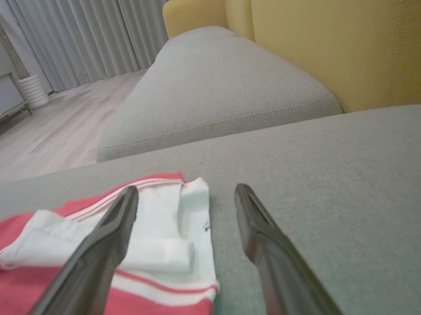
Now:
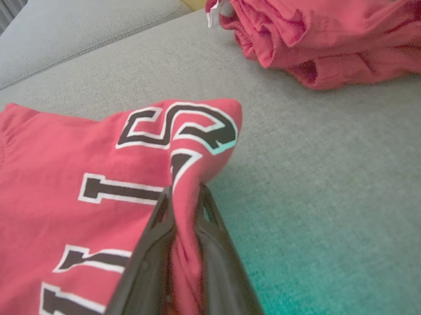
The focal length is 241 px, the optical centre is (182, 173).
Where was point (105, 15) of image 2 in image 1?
[245, 91]
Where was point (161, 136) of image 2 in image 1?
out of view
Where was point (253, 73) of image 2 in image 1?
out of view
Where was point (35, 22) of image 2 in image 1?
[172, 82]
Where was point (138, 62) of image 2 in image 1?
[325, 184]
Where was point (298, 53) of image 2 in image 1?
out of view
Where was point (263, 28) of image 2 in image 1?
out of view
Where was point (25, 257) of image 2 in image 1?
out of view
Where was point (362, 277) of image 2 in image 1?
out of view
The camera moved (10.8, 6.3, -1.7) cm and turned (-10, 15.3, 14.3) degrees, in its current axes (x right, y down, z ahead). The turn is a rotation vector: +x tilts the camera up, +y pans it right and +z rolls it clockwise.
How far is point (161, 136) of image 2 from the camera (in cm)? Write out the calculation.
Same point in image 1: out of view, so can't triangulate
Depth by eye ≈ 11.0 cm
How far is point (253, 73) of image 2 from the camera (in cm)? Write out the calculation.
Same point in image 1: out of view, so can't triangulate
Depth by eye ≈ 19.3 cm
